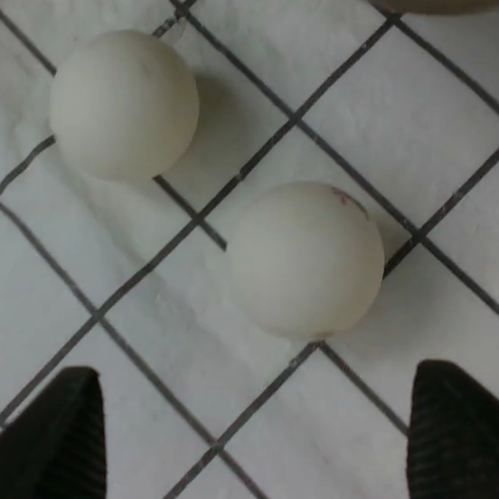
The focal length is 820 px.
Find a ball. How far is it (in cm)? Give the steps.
Position in the image: (122, 99)
Opposite edges: (123, 31), (123, 180)
Size in the image = 180 - 31 = 149 px
Physical size ~ 3.9 cm
Depth = focal length * physical size / size in the image = 820 * 3.9 / 149 = 21.5 cm
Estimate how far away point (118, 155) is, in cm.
21.3
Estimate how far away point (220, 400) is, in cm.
23.1
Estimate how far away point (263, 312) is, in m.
0.211
